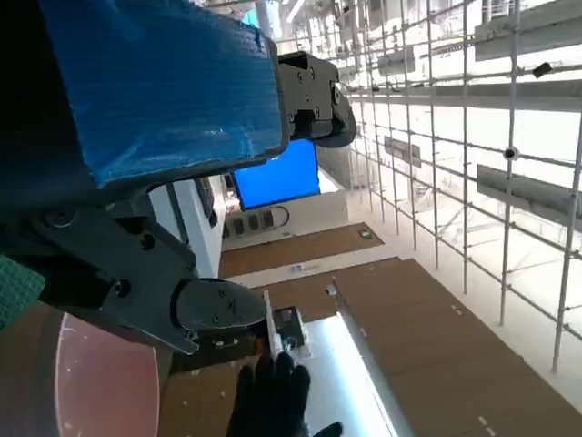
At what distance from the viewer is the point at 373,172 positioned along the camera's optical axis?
17.608 feet

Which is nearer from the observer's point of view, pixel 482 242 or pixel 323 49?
pixel 482 242

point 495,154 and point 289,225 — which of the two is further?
point 289,225

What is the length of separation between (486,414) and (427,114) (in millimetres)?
2940

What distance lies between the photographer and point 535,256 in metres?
2.930

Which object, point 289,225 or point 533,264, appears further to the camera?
point 289,225

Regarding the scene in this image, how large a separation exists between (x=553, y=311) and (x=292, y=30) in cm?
470.8

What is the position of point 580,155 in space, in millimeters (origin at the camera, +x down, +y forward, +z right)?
(-414, 2229, 1836)

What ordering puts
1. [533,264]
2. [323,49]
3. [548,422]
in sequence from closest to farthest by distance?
[548,422] < [533,264] < [323,49]

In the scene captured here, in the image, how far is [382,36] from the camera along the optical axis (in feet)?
14.033

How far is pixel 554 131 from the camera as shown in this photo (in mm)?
2430

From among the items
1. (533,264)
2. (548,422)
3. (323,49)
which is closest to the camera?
(548,422)

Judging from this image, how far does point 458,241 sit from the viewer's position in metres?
3.731

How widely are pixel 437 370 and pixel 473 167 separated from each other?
194.7cm

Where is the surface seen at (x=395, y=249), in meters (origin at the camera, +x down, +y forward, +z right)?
(0.349, 4.295, 1.267)

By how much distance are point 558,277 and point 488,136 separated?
1263 millimetres

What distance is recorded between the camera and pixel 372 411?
232.8cm

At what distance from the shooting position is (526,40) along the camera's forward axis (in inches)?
94.98

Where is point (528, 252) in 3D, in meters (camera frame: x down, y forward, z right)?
(0.267, 2.972, 2.010)

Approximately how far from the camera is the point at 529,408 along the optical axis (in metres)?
2.044

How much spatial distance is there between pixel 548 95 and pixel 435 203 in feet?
5.719

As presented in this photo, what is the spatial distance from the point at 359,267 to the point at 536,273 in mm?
1608

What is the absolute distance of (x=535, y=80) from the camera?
2451 mm
